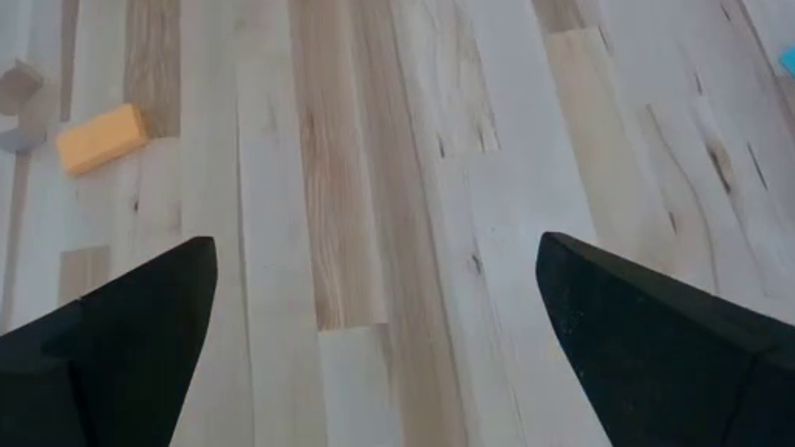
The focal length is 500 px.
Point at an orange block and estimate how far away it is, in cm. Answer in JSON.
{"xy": [96, 143], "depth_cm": 35.6}
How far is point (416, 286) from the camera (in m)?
0.307
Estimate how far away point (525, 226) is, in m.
0.309
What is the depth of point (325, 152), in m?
0.344
